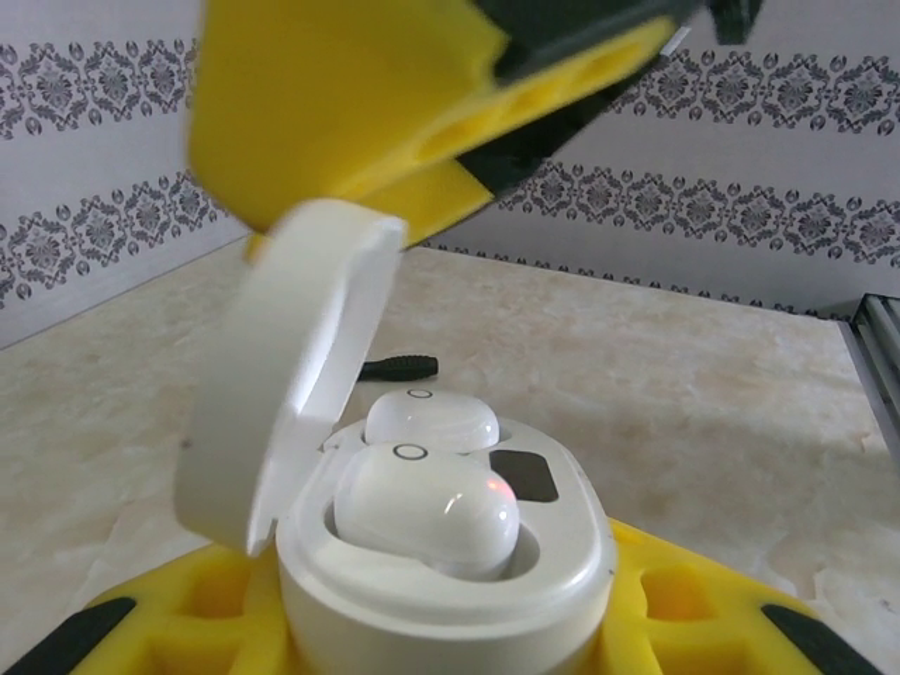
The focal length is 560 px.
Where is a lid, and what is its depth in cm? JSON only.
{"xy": [288, 352], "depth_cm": 5.0}
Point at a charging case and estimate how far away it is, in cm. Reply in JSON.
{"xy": [263, 457], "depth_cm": 5.2}
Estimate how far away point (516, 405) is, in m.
0.434
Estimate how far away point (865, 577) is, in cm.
30.4
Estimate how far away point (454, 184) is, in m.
0.143
